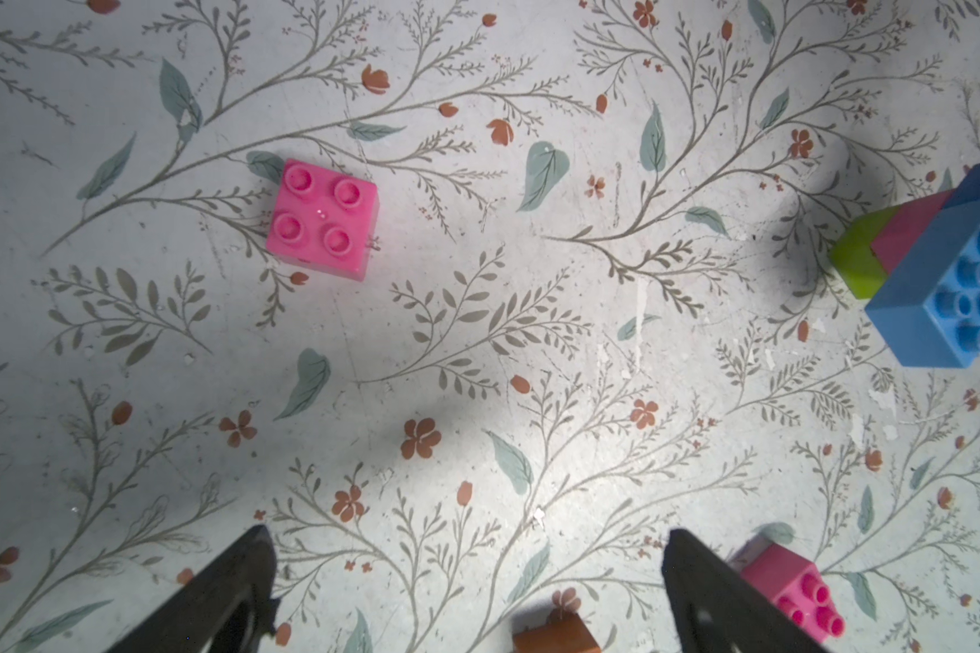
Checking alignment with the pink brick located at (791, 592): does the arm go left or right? right
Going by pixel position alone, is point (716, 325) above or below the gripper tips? above
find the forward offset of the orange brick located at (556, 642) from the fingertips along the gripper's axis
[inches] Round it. 1 in
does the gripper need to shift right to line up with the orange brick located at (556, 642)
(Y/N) Y
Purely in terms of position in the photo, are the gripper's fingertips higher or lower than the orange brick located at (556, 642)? higher
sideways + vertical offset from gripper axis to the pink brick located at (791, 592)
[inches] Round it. 5 in to the right / 3 in down
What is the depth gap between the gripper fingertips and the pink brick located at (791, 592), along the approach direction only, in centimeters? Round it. 4 cm
